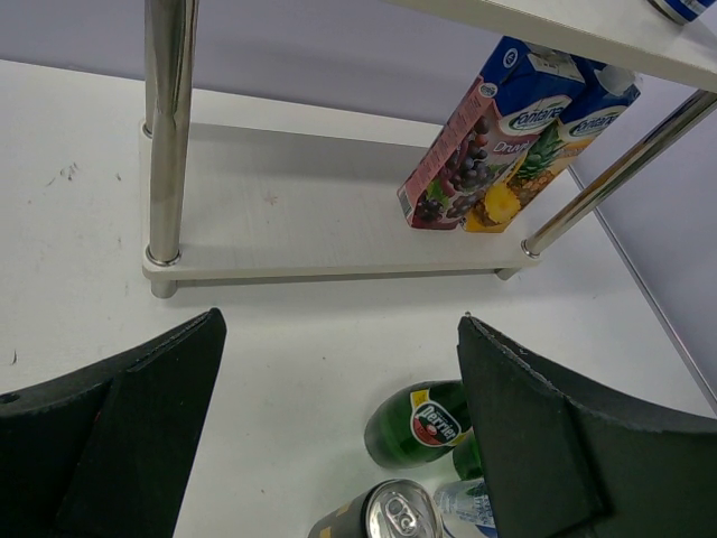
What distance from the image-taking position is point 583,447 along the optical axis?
69mm

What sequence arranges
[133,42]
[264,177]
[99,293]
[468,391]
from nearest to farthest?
[468,391]
[99,293]
[264,177]
[133,42]

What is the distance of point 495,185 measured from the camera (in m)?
0.512

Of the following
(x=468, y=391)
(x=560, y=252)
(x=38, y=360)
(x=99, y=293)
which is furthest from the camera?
(x=560, y=252)

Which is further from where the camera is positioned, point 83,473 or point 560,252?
point 560,252

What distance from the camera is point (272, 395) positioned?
436 millimetres

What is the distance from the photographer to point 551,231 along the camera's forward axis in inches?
22.06

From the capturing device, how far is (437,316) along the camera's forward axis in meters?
0.563

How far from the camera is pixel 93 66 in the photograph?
0.566 metres

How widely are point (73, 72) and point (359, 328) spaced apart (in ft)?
1.609

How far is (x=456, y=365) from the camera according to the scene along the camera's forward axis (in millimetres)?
533

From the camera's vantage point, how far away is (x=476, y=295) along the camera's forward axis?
607 millimetres

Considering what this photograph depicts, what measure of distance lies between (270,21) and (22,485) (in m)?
0.617

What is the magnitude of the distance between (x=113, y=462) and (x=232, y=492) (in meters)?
0.341

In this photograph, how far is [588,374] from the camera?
607 mm

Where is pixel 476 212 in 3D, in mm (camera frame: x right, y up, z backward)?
(150, 74, -547)

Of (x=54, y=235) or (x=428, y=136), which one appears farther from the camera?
(x=428, y=136)

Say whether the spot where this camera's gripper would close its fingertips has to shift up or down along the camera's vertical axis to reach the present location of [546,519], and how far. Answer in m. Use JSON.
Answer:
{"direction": "down", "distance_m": 0.029}

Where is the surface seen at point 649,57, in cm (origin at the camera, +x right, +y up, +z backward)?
(21.1, 15.4, -31.2)

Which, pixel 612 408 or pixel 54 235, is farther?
pixel 54 235

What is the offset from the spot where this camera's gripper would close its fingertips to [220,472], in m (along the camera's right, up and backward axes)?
(-0.115, -0.159, -0.235)

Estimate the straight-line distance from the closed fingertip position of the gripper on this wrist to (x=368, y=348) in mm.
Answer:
360

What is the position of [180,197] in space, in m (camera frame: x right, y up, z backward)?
(-0.137, 0.058, -0.340)

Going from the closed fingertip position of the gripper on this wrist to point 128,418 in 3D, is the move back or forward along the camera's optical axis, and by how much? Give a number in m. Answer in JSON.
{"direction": "back", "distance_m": 0.062}

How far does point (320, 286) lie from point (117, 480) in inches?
17.27

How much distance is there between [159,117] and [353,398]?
1.063 ft

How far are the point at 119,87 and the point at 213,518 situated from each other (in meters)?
0.530
